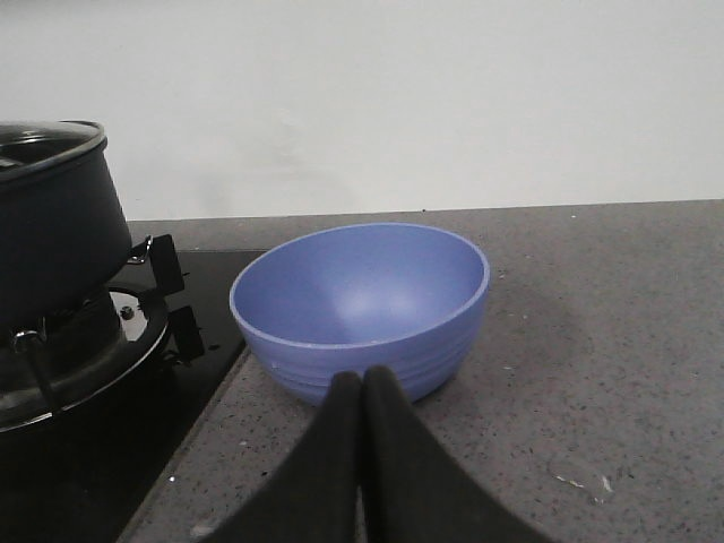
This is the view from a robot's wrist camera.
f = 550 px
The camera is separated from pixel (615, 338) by 14 in.
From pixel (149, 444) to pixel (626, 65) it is 19 in.
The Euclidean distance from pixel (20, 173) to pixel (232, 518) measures 12 in.
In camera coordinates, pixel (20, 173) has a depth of 12 in.
